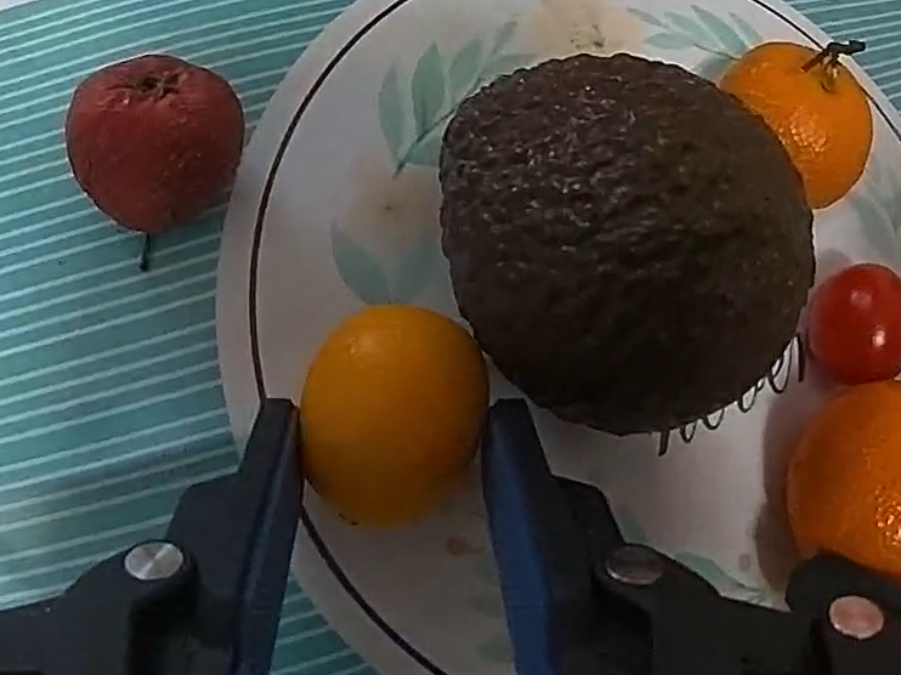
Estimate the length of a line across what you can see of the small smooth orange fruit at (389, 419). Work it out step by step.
Physical size ≈ 3.6 cm
Edges: (365, 526), (415, 307)
Size in pixels = √((415 − 365)² + (526 − 307)²) = 225 px
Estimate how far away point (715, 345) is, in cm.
9.8
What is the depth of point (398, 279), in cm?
14.8
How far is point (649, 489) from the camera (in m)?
0.138
